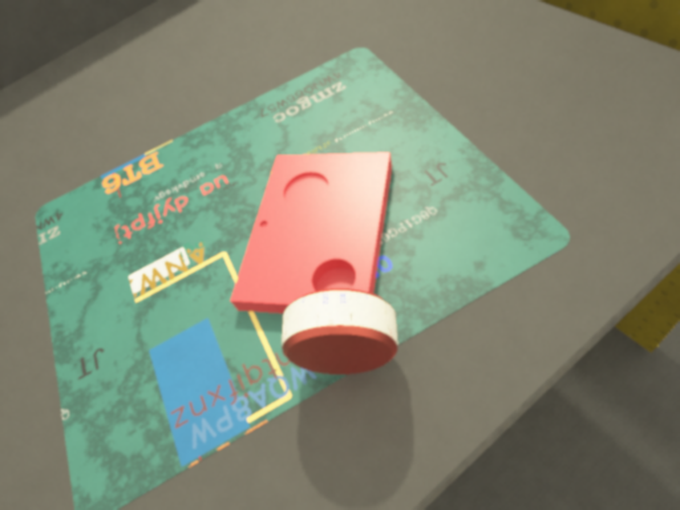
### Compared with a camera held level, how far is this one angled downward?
54 degrees

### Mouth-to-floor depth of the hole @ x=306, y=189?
0.005 meters

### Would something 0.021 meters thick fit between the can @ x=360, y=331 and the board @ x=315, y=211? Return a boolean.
false

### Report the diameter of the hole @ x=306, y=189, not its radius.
0.047 meters

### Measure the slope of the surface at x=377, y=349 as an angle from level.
90 degrees

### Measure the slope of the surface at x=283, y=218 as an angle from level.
0 degrees

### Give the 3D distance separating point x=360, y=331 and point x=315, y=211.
0.175 meters

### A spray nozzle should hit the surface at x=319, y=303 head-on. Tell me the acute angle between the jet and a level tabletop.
82 degrees

